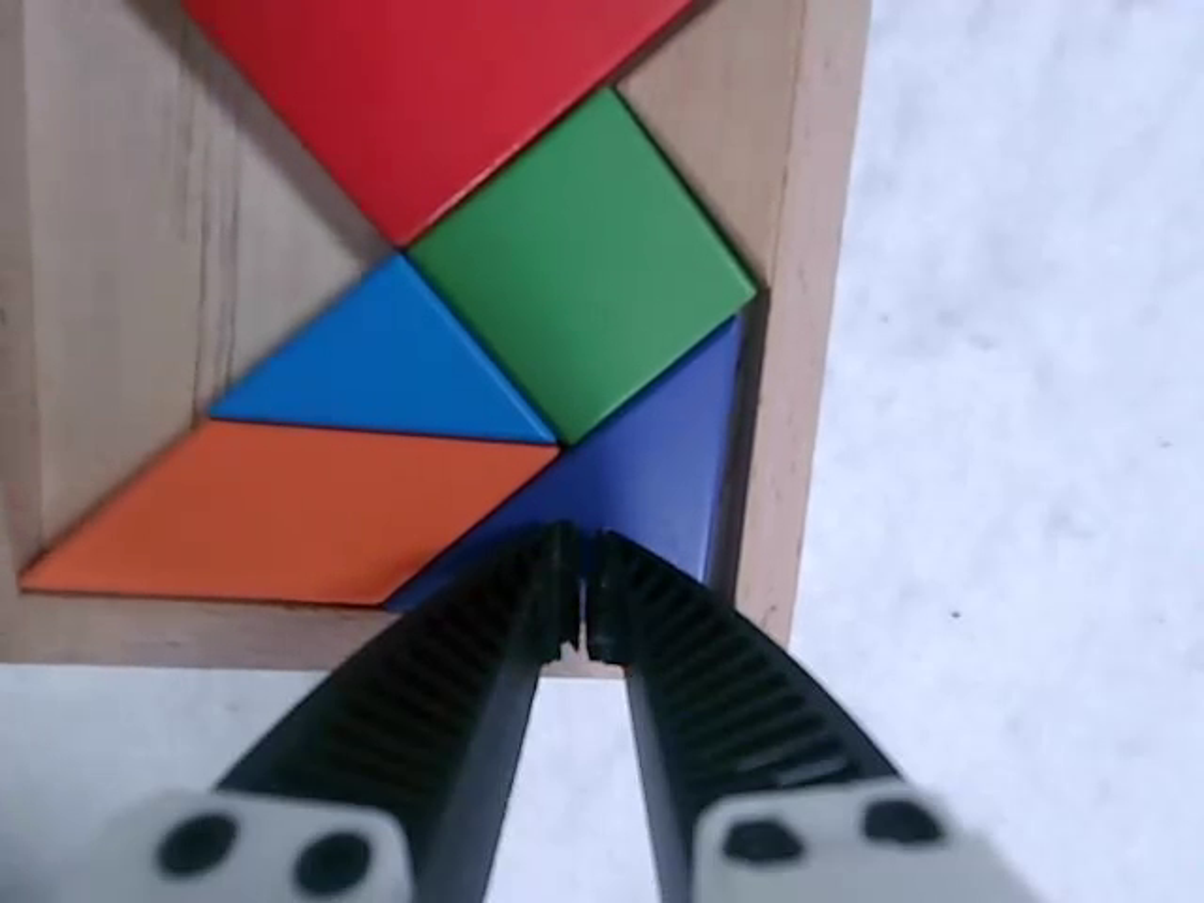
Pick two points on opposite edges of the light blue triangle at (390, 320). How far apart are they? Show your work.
Real size ≈ 2.3 cm
Opposite edges: (382, 432), (395, 257)
Size in pixels = √((395 − 382)² + (432 − 257)²) = 175 px
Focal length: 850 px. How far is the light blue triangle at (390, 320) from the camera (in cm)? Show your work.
Depth = focal length × real size ÷ size in pixels = 850 × 2.3 ÷ 175 = 11.2 cm
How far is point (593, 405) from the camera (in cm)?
11.9
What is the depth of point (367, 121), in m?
0.107
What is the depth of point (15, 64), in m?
0.112
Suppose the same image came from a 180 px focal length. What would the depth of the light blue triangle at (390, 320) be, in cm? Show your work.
Depth = focal length × real size ÷ size in pixels = 180 × 2.3 ÷ 175 = 2.4 cm
